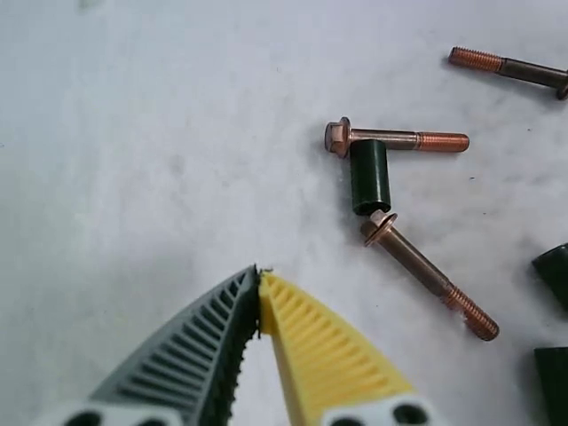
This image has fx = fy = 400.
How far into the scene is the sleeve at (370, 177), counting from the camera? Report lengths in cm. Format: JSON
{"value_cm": 18.8}
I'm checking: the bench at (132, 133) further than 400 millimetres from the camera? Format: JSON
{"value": false}
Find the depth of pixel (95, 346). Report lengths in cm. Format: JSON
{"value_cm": 16.5}
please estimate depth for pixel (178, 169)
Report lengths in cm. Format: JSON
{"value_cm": 19.9}
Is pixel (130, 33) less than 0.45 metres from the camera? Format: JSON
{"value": true}
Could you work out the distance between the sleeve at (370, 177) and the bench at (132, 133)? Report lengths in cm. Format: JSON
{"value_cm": 12.2}
